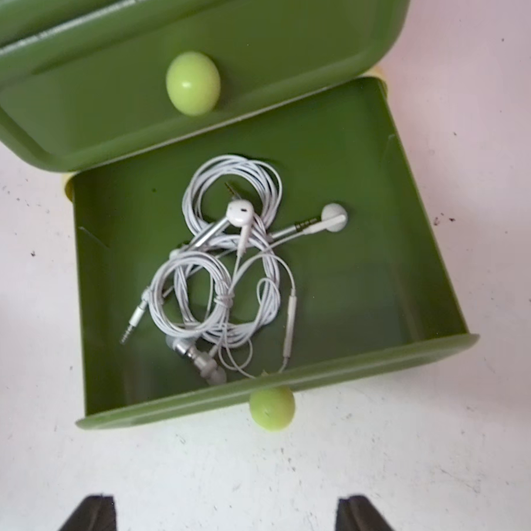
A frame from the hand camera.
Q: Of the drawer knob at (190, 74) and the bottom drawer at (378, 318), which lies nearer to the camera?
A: the drawer knob
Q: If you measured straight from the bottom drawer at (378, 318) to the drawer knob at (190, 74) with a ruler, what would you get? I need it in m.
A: 0.166 m
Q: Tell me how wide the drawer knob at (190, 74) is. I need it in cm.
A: 2.3 cm
